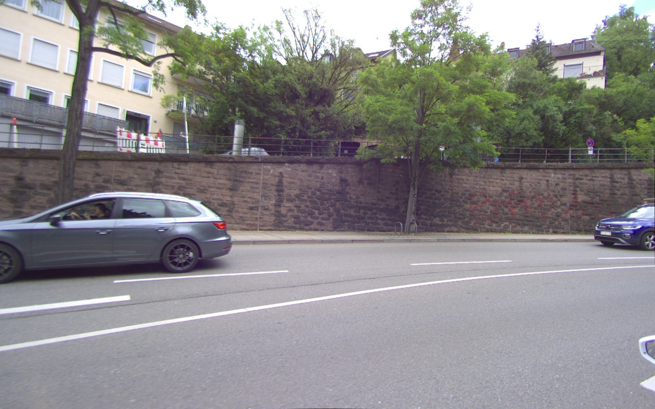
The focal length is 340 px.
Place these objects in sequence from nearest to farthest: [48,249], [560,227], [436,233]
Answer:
[48,249] < [436,233] < [560,227]

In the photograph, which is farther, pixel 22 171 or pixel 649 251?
pixel 22 171

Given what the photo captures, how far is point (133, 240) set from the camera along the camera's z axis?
5939 mm

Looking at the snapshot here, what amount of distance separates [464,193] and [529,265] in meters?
10.5

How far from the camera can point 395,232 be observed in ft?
46.9

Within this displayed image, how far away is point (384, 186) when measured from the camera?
17.2m

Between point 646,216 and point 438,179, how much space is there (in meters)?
8.24

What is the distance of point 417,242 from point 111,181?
1150 centimetres

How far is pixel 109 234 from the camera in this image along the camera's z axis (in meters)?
5.77

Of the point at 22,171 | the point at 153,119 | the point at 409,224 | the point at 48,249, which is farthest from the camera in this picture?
the point at 153,119

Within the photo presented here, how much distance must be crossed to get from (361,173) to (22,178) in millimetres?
13170

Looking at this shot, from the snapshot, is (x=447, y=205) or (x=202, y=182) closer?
(x=202, y=182)

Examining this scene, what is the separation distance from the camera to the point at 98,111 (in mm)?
22669

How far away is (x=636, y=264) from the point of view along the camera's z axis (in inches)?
333

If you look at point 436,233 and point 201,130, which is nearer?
point 436,233

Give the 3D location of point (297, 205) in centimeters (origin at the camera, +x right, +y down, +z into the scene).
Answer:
(-152, -8, 1563)

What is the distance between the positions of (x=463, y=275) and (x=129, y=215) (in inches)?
253

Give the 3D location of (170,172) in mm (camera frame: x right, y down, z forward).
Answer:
(-6460, -1338, 13575)

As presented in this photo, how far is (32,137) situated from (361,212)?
1848 centimetres

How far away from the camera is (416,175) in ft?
57.9

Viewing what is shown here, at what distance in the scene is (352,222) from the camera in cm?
1639

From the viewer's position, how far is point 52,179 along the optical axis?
11771 millimetres

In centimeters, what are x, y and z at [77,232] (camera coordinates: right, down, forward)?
(-419, 40, 557)
